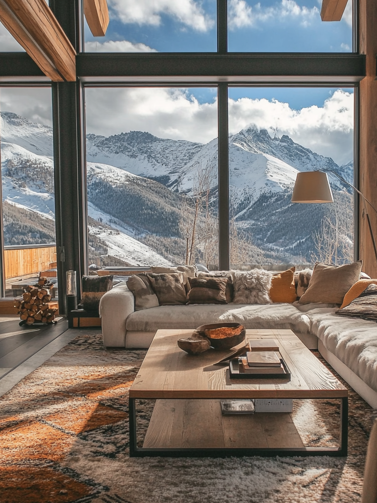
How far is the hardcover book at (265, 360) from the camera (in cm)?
232.8
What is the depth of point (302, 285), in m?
4.809
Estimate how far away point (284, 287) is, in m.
4.762
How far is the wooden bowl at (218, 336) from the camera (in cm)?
271.7
